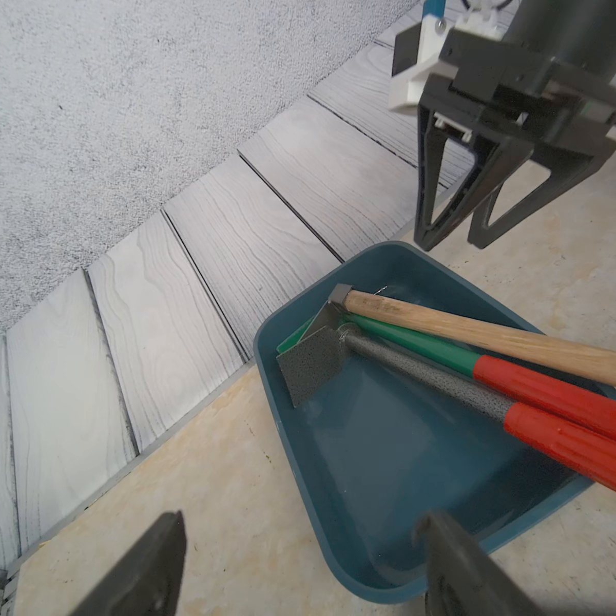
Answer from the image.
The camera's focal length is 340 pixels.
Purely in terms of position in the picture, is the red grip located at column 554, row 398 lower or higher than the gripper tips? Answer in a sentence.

In the picture, the red grip located at column 554, row 398 appears higher than the gripper tips.

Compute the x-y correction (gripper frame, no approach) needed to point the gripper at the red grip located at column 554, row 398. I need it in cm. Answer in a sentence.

To line the gripper up with the red grip located at column 554, row 398 in its own frame, it should move 18 cm to the right and 6 cm down.

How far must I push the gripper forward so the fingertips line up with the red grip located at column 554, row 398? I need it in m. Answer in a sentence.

The along-axis distance from the fingertips to the red grip located at column 554, row 398 works out to 0.13 m.

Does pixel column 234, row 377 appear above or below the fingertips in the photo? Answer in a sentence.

In the photo, pixel column 234, row 377 is above the fingertips.

